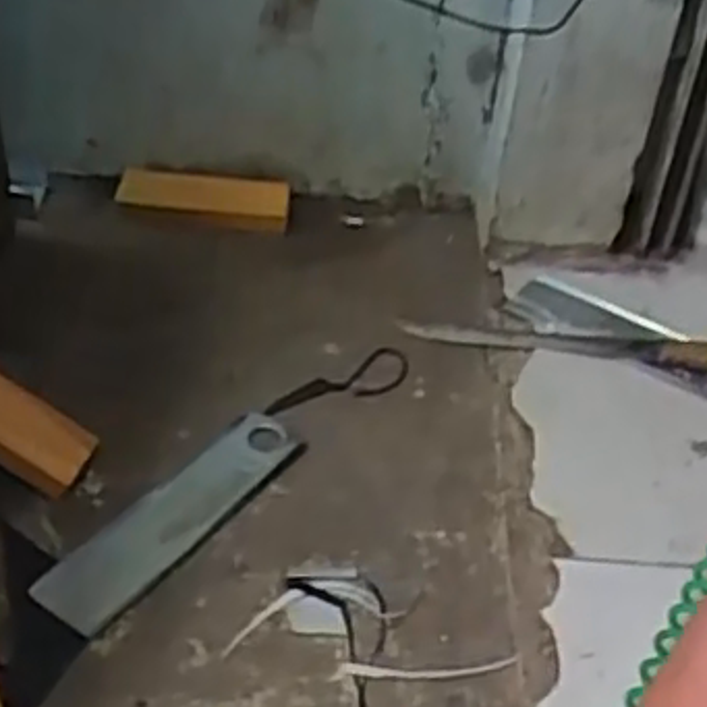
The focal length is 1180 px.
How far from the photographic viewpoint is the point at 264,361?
1.277 meters

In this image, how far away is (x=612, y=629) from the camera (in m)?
1.011

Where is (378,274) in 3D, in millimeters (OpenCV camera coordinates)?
(29, -93, 1400)

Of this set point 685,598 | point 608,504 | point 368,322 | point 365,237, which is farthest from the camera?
point 365,237

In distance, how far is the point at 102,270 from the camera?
4.294 feet

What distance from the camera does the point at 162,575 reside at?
101.5cm

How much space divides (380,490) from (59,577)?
31.9 cm

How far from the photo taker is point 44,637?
940 mm

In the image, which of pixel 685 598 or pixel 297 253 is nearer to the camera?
pixel 685 598

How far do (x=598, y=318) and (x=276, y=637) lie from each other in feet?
1.892

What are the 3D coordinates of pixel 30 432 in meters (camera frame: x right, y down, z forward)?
(-0.296, 0.072, 1.061)

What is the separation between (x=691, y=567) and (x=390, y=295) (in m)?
0.476

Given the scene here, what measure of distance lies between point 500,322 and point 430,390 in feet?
0.499

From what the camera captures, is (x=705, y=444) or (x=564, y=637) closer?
(x=564, y=637)

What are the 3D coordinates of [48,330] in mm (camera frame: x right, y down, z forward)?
(-321, -24, 1224)

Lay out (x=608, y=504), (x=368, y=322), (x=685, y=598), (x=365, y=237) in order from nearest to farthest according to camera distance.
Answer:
1. (x=685, y=598)
2. (x=608, y=504)
3. (x=368, y=322)
4. (x=365, y=237)

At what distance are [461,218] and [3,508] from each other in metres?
0.738

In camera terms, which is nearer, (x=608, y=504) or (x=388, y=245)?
(x=608, y=504)

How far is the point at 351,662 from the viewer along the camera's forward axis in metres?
0.967

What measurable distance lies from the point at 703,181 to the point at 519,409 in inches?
16.47

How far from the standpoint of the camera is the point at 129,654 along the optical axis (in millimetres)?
949

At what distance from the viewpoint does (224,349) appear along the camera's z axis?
127.5cm

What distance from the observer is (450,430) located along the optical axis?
1.212m
